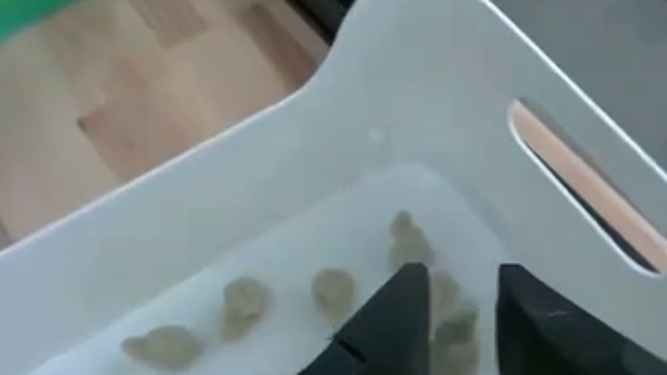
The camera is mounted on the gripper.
Along the viewing direction, how far away is the white bin seen at column 458, row 76?
1. 292mm
2. 162mm
2
Which sits closer to the camera, the surface at column 232, row 10 or the surface at column 96, row 344, in this frame?
1. the surface at column 232, row 10
2. the surface at column 96, row 344
2
From where this photo was taken, how far away is the surface at column 125, row 67?
1. 1665mm
2. 251mm
3. 886mm
4. 472mm
2
Tell me the distance from the camera to the surface at column 467, row 238.
1. 526mm
2. 119mm
3. 320mm
4. 195mm
4
